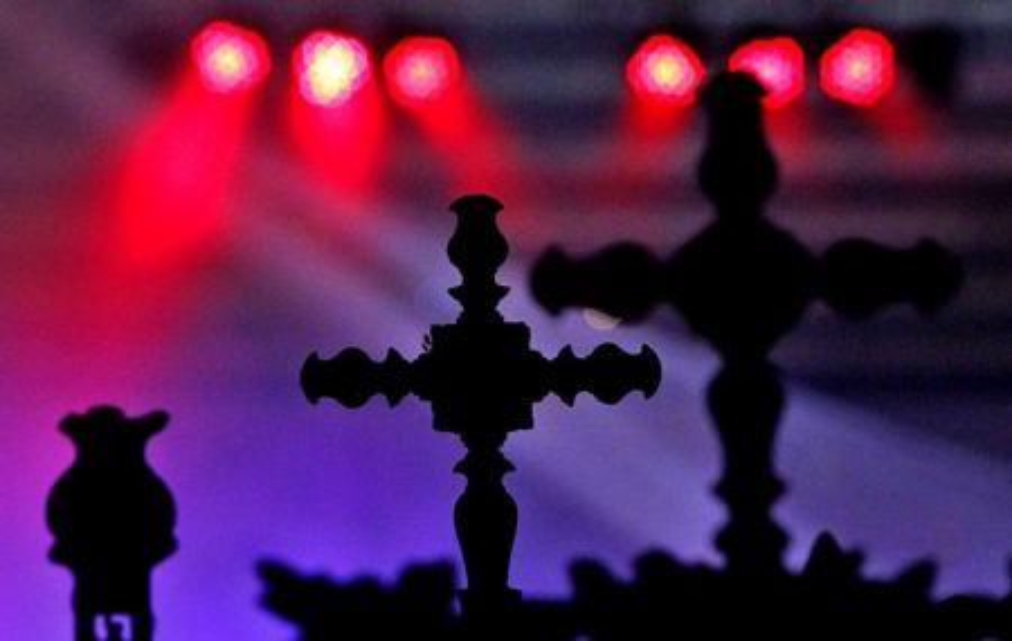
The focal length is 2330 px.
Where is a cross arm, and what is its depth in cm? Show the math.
Location: (887, 277)
Opposite edges: (819, 280), (961, 275)
Span in pixels = √((961 - 819)² + (280 - 275)²) = 142 px
True span ≈ 9.8 cm
Depth = focal length · true span / span in pixels = 2330 · 9.8 / 142 = 160.8 cm
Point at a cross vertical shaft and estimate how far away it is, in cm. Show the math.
Location: (743, 302)
Opposite edges: (729, 73), (761, 576)
Span in pixels = √((761 - 729)² + (576 - 73)²) = 504 px
True span ≈ 35.8 cm
Depth = focal length · true span / span in pixels = 2330 · 35.8 / 504 = 165.5 cm
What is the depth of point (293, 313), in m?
2.082
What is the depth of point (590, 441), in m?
2.123
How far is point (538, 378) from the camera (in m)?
1.350
